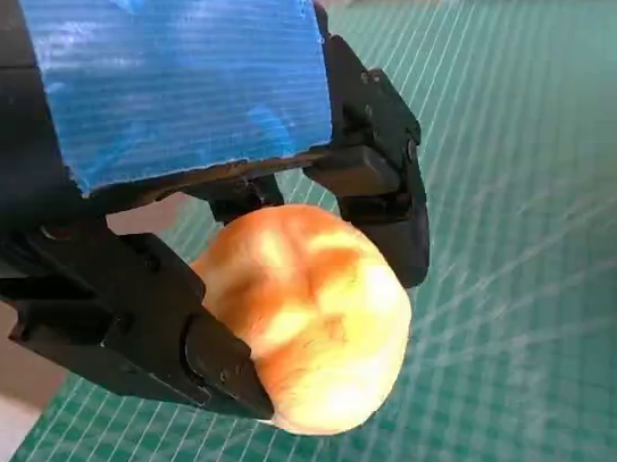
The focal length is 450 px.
Can you tell me whether the point at column 65, row 267 or the point at column 473, row 410 is closer to the camera?
The point at column 65, row 267
Determine whether the point at column 457, row 17 or the point at column 456, row 115 is closer to the camera.
The point at column 456, row 115
distance from camera to the point at column 217, row 438 (mm)? No need to be exact.
190 mm
depth of the point at column 98, row 258
(Unit: mm) No need to be exact.
73 mm
What distance is the point at column 578, row 94 from the camera at (mm)? No need to be exact.
267 mm
